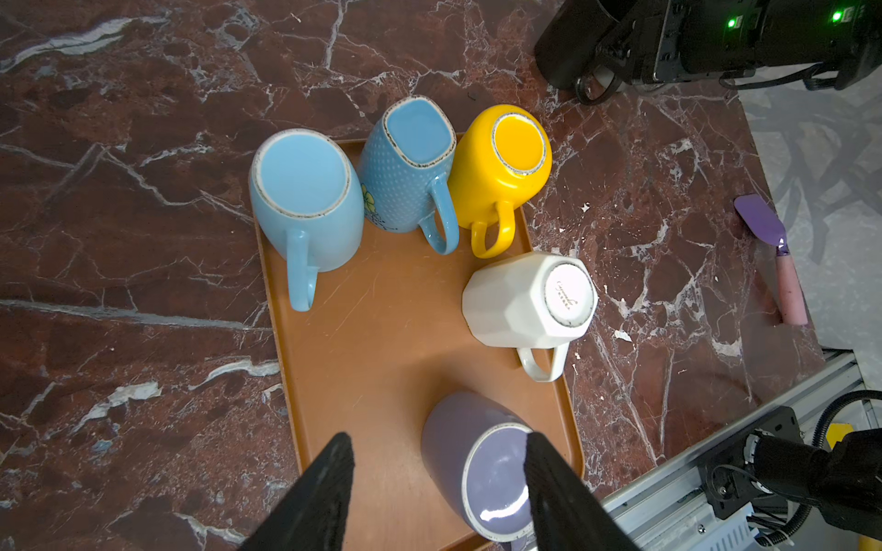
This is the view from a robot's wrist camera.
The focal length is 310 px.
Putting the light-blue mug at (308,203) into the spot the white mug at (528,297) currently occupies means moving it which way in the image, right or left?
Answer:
Right.
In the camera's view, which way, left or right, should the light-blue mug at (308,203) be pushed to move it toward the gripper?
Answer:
Right.
